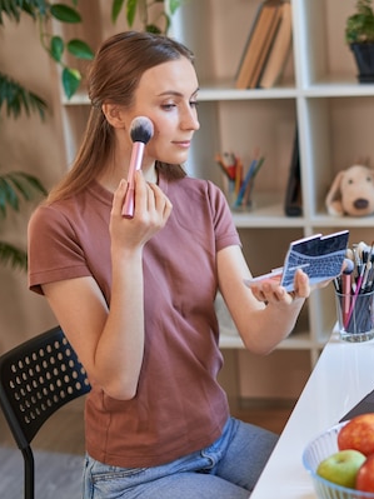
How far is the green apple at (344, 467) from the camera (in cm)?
123.9
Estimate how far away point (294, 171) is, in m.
3.102
